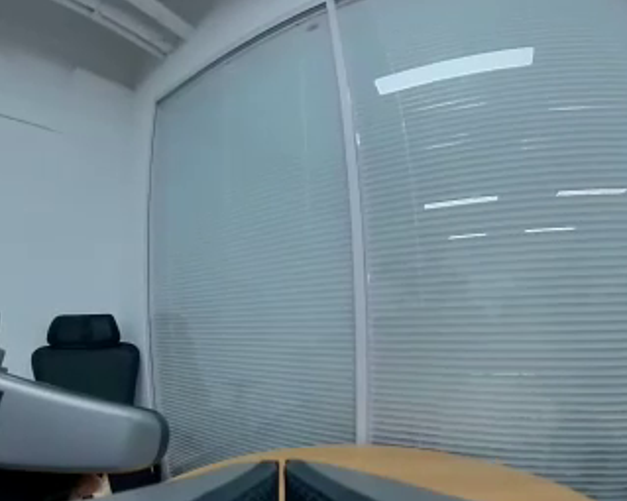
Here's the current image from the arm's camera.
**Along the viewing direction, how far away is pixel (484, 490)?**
The camera is 460 millimetres from pixel (484, 490).

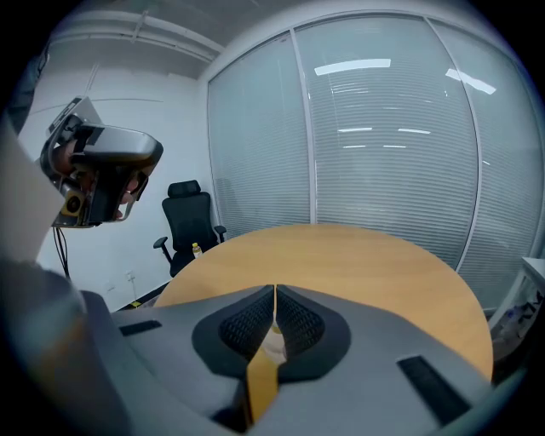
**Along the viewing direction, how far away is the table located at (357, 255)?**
The camera is 423 millimetres from the table located at (357, 255).

